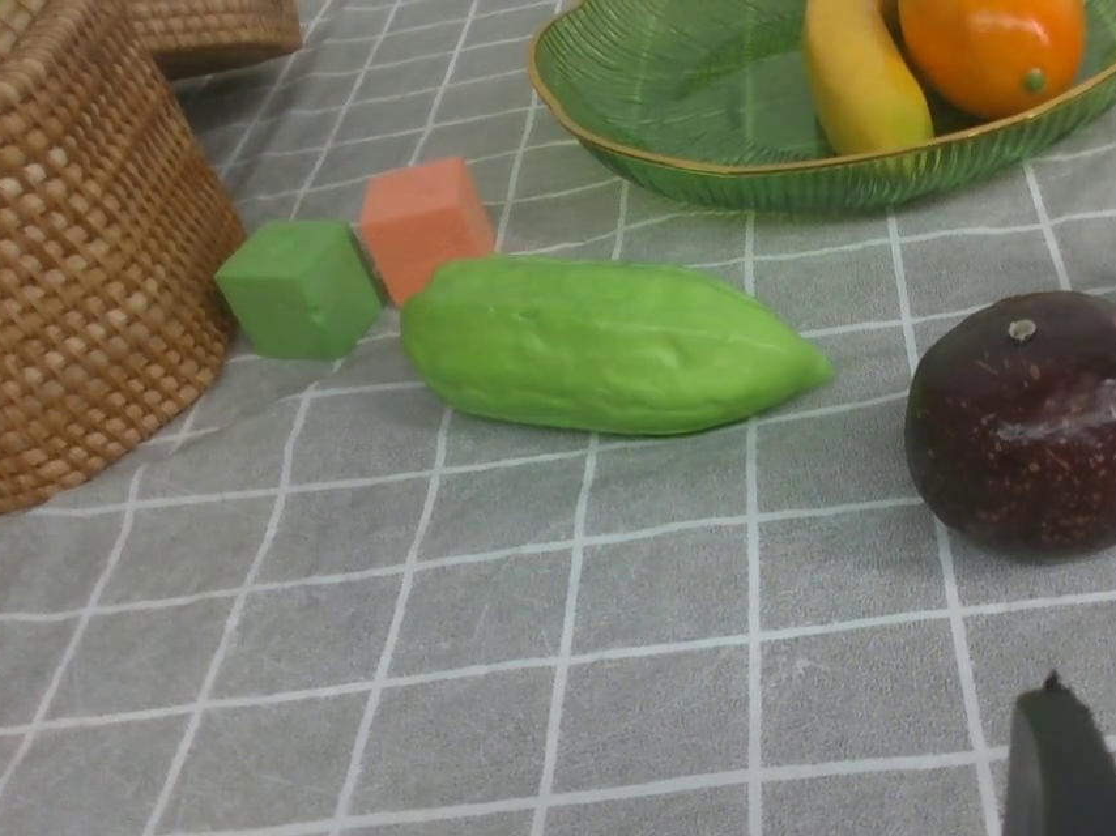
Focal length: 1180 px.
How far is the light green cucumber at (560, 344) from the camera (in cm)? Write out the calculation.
Actual size: about 12.6 cm
Opposite edges: (401, 334), (829, 361)
Size in the image = sqrt((829 - 401)^2 + (361 - 334)^2) = 429 px
Distance = focal length * actual size / size in the image = 1180 * 12.6 / 429 = 34.7 cm
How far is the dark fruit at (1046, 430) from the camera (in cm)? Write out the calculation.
Actual size: about 6.0 cm
Opposite edges: (1030, 295), (1061, 555)
Size in the image = sqrt((1061 - 1030)^2 + (555 - 295)^2) = 262 px
Distance = focal length * actual size / size in the image = 1180 * 6.0 / 262 = 27.0 cm
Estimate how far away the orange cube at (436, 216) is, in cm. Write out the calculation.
Actual size: about 4.3 cm
Opposite edges: (367, 251), (477, 197)
Size in the image = sqrt((477 - 367)^2 + (251 - 197)^2) = 123 px
Distance = focal length * actual size / size in the image = 1180 * 4.3 / 123 = 41.3 cm
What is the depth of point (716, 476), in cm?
32.9
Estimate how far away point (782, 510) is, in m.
0.314
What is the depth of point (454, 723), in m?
0.286
